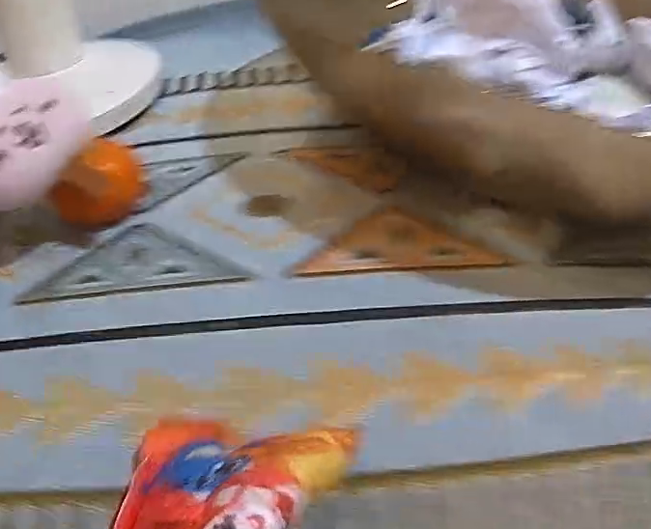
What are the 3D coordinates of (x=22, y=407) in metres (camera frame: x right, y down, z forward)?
(-0.093, 0.043, 0.164)

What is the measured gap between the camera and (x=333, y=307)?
0.659ft

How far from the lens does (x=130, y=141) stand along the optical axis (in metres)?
0.289

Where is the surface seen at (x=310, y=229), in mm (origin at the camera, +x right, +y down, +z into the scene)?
(-5, -14, 233)

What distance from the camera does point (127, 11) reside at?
40.1 centimetres

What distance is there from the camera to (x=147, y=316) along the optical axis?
0.196 meters

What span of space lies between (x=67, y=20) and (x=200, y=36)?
10.4 centimetres

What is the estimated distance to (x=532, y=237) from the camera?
23.7 centimetres

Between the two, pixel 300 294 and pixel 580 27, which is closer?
pixel 300 294

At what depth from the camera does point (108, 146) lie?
22.6cm

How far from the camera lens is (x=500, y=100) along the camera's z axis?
19.1cm

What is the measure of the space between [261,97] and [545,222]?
165mm

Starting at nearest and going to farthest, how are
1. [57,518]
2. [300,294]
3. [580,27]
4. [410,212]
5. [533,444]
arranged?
1. [57,518]
2. [533,444]
3. [300,294]
4. [410,212]
5. [580,27]

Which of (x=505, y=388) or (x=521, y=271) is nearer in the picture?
(x=505, y=388)

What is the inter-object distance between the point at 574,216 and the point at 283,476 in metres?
0.182

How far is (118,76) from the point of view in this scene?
0.320 m

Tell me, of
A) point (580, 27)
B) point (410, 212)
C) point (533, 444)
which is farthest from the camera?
point (580, 27)

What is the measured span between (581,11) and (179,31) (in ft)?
0.921

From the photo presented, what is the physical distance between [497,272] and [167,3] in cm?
32.2

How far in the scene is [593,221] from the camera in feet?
0.779

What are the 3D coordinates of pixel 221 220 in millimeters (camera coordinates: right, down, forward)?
(-41, -18, 237)

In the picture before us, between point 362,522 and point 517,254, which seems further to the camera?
point 517,254

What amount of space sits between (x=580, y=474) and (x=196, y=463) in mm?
113
